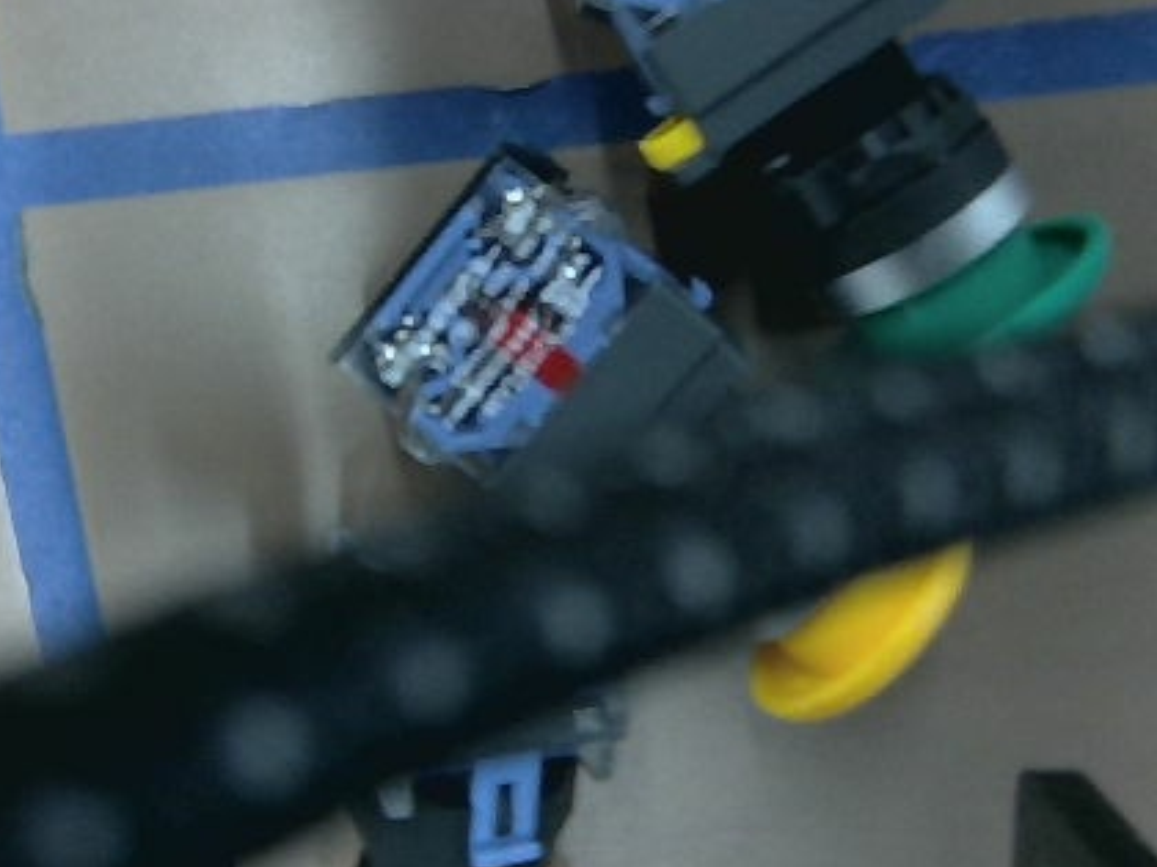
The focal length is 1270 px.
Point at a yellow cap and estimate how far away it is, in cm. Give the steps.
Pixel: (871, 631)
Edges: (764, 709), (970, 562)
Span in pixels = sqrt((970 - 764)^2 + (709 - 562)^2) = 253 px
Actual span: about 3.1 cm
Distance from the camera = focal length * actual span / span in pixels = 1270 * 3.1 / 253 = 15.6 cm
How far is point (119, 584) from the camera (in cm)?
18.2
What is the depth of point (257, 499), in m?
0.180
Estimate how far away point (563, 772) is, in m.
0.160
